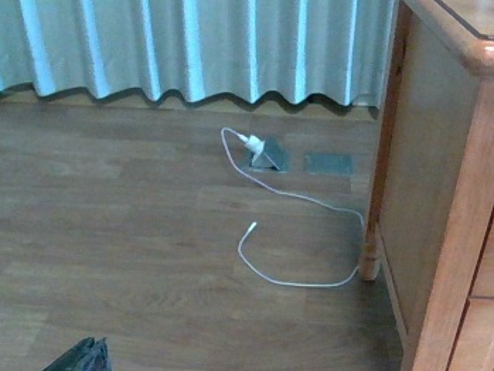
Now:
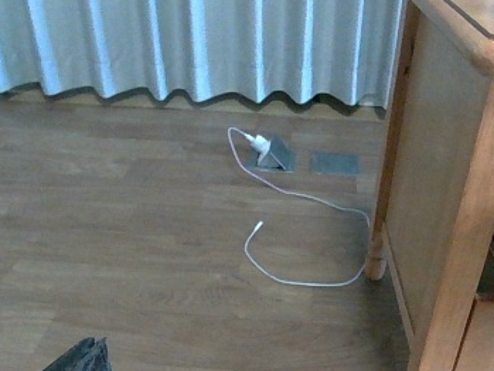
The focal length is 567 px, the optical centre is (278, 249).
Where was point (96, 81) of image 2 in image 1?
[89, 82]
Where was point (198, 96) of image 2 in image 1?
[192, 97]
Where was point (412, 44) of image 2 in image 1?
[404, 44]
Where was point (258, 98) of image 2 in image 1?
[252, 98]
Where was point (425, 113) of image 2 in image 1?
[417, 114]
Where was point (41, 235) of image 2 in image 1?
[34, 237]
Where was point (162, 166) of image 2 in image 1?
[155, 167]
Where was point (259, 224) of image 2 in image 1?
[253, 225]
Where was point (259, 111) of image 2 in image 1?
[253, 111]
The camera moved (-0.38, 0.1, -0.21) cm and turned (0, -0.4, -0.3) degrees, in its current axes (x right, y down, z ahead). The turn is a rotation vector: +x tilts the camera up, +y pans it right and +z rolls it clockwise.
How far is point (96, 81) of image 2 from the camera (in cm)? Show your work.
Same point in image 1: (89, 82)
Lens distortion: small
With the camera's turn undone = (89, 82) rotated by (0, 0.4, 0.3) degrees = (94, 81)
Disparity in x = 94 - 96 = -2 px, too small to triangulate
Depth ≈ 166.1 cm
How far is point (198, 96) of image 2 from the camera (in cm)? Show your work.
Same point in image 1: (192, 97)
Lens distortion: small
With the camera's turn undone = (192, 97) rotated by (0, 0.4, 0.3) degrees = (197, 97)
Disparity in x = 197 - 198 = -1 px, too small to triangulate
Depth ≈ 168.6 cm
